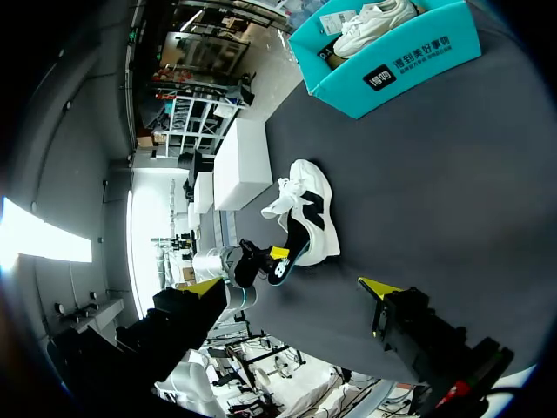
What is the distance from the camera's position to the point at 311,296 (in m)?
0.53

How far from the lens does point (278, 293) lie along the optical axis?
2.239ft

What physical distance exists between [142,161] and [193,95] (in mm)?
2675

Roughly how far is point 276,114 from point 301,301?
72.4 centimetres

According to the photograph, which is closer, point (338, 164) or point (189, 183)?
point (338, 164)

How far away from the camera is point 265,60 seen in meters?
2.49

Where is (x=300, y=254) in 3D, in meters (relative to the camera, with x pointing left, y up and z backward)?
(-0.020, -0.090, -0.402)

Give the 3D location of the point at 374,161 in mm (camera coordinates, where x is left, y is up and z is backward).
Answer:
(-182, 116, -361)

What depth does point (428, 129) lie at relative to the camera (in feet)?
0.82

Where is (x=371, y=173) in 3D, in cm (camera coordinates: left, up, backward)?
(-17.6, 9.0, -37.0)

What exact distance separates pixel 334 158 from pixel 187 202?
4.44 meters

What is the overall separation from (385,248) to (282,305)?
0.49m

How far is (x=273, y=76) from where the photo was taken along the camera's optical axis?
224.0cm

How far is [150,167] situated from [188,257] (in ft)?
8.69

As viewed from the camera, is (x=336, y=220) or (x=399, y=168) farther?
(x=336, y=220)

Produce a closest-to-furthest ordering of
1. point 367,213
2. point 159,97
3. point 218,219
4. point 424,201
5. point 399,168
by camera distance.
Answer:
point 424,201, point 399,168, point 367,213, point 218,219, point 159,97

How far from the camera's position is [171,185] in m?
3.53

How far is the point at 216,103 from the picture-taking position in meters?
2.74

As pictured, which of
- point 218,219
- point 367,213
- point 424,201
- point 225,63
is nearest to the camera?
point 424,201

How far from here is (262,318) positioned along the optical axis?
2.692 feet

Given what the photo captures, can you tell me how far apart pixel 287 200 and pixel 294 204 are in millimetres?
18

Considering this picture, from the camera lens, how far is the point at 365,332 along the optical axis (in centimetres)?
36.4

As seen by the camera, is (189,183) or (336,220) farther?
(189,183)
